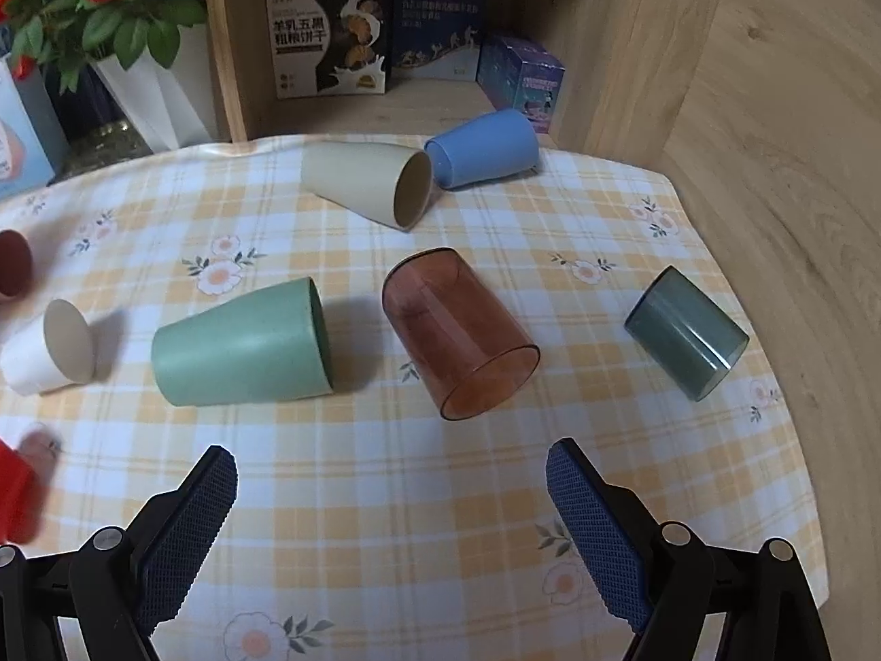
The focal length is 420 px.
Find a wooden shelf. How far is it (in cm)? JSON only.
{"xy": [395, 92], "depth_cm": 58.5}
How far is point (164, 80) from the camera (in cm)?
34.1
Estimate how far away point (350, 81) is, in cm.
55.8
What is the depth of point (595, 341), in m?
0.30
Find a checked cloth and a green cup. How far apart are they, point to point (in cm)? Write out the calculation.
Checked cloth: pixel (395, 568), depth ≈ 21.1 cm
Green cup: pixel (242, 347), depth ≈ 22.1 cm
Gap in the image plane ≈ 15.0 cm
Depth gap = 22.1 − 21.1 = 1.0 cm
Straight-line distance = √(gap in the image plane² + depth gap²) = √(15.0² + 1.0²) = 15.0 cm
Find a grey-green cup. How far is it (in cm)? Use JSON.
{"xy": [687, 344], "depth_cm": 25.4}
